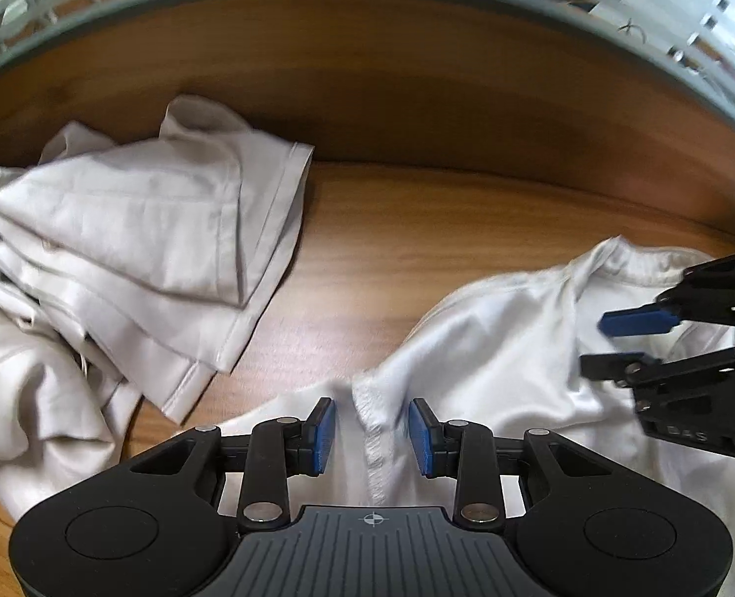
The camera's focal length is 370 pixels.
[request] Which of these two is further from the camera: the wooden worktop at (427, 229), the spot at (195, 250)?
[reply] The wooden worktop at (427, 229).
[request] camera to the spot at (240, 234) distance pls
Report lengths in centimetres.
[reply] 19.3 cm.
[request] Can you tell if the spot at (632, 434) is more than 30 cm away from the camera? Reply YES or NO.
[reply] NO.
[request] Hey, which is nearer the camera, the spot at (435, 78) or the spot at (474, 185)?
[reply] The spot at (435, 78).
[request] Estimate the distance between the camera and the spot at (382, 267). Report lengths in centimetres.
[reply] 21.5 cm.
